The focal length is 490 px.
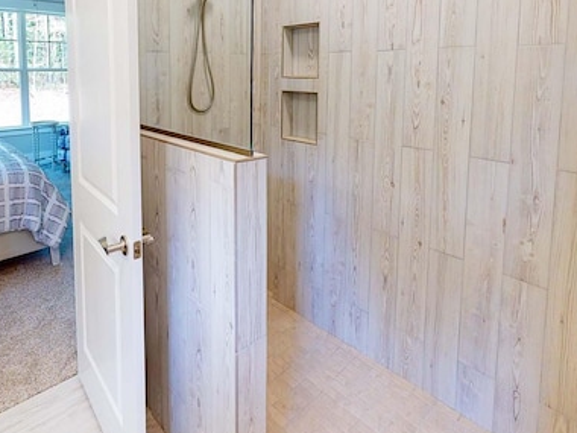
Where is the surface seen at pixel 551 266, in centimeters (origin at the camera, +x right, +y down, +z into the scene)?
(93, 17, 192)

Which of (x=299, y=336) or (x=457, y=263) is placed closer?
(x=457, y=263)

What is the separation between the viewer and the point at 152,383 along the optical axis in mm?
2130

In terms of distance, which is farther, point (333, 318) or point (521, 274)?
point (333, 318)

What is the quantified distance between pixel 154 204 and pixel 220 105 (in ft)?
1.95

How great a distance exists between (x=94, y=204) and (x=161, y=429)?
3.30 ft

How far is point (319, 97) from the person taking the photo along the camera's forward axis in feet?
8.69

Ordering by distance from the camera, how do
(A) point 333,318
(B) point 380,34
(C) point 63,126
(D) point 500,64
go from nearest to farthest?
(D) point 500,64 → (B) point 380,34 → (A) point 333,318 → (C) point 63,126

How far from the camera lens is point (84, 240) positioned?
1965 millimetres

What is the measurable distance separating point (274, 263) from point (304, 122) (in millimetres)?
909

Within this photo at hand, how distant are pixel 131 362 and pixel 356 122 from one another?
5.09ft

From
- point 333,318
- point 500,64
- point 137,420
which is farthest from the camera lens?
point 333,318

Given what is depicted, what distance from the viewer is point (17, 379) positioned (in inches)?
89.3

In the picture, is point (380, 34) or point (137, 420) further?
point (380, 34)

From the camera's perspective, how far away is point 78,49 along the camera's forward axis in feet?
5.89

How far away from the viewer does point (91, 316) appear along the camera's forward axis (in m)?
1.98

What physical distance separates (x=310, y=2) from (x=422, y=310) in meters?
1.64

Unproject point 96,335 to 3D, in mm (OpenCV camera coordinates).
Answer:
(-785, 483, 1948)

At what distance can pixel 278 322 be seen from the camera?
9.68 feet

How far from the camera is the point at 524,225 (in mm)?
1972

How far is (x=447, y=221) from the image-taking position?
2216 millimetres

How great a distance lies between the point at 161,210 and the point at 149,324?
1.79 ft

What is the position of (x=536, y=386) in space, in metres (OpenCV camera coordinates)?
(0.91, 0.63, 2.01)
